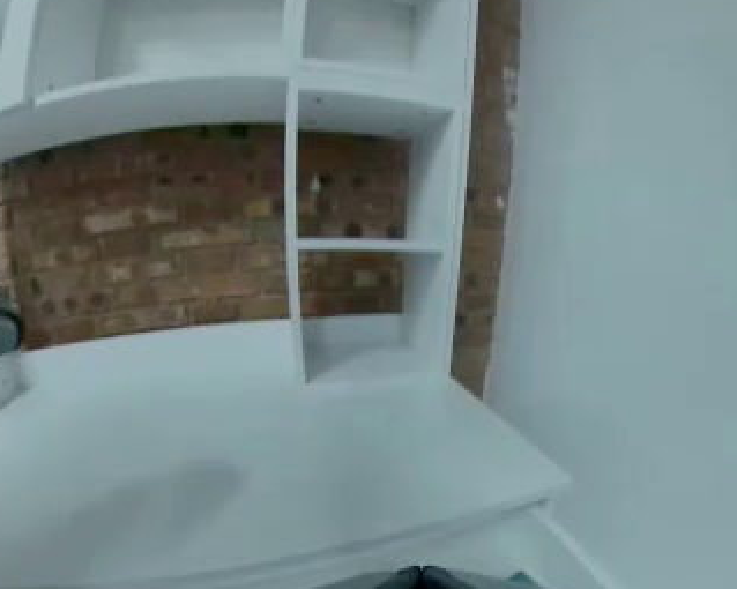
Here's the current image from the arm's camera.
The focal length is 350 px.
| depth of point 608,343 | 589 millimetres |
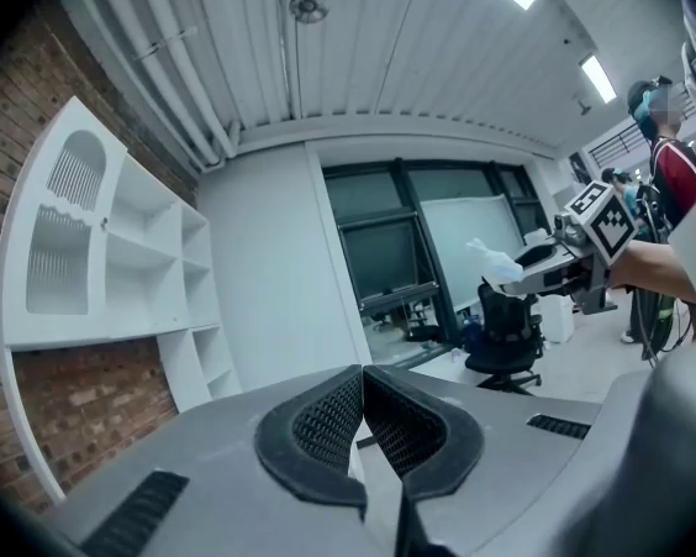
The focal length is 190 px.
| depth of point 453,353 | 1543 millimetres |
